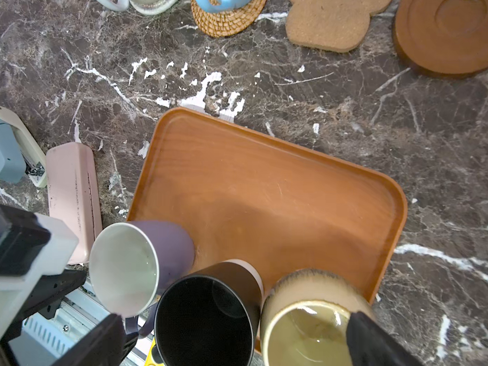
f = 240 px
- Check whether the tray @ [263, 185] sits less than 5 inches away from the jaw tips. Reply YES or NO.
- NO
